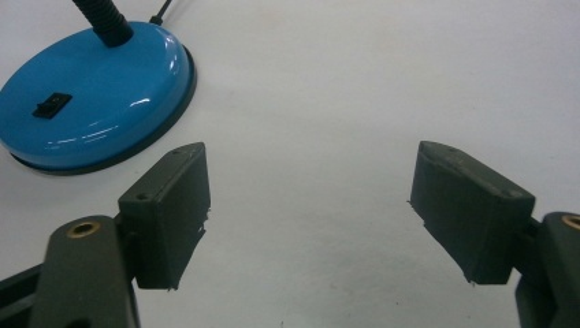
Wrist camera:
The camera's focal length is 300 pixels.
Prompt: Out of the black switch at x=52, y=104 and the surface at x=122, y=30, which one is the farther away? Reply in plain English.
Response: The surface at x=122, y=30 is the farther one.

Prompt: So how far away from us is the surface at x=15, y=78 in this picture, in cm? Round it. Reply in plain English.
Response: About 22 cm from the camera.

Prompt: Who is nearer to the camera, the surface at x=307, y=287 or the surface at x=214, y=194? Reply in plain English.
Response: The surface at x=307, y=287 is closest.

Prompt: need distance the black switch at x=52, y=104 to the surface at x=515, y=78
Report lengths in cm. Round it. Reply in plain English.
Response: approx 30 cm

